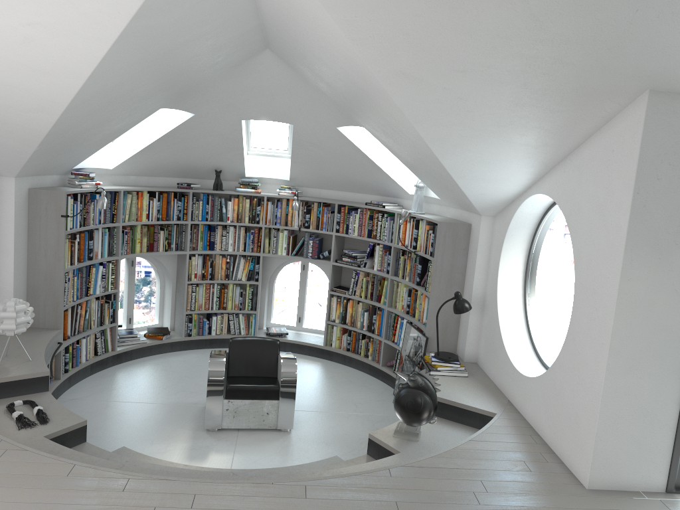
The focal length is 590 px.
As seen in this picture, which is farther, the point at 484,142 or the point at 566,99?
the point at 484,142

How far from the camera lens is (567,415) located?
4.00 m

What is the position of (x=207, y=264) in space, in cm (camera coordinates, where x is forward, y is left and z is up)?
(751, 169, -35)

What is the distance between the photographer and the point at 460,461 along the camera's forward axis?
389 cm

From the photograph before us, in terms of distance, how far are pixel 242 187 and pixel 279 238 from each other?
2.65 ft

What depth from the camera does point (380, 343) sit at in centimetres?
713

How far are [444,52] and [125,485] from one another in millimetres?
2948

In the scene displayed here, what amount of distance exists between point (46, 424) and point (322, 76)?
3.34 m

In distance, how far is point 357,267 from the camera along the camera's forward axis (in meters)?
7.28

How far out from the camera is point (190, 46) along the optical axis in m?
4.04

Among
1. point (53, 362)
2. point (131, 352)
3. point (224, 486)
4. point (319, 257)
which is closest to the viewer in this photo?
point (224, 486)

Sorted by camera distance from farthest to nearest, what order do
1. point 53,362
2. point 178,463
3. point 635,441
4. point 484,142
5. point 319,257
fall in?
point 319,257 > point 53,362 > point 178,463 > point 484,142 > point 635,441

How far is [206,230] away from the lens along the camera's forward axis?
24.5ft

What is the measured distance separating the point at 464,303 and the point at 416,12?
129 inches

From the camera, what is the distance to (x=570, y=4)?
269cm

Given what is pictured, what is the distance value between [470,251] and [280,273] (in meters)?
25.5

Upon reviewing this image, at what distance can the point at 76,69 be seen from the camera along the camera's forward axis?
11.3 feet

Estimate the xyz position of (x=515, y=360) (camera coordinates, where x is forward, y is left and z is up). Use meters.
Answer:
(5.05, -1.51, -1.06)

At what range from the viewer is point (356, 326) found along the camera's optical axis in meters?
7.38

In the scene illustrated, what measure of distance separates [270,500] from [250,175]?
5.01 metres

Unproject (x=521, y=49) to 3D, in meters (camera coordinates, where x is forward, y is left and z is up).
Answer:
(3.05, -0.94, 0.97)

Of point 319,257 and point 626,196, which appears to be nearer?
point 626,196
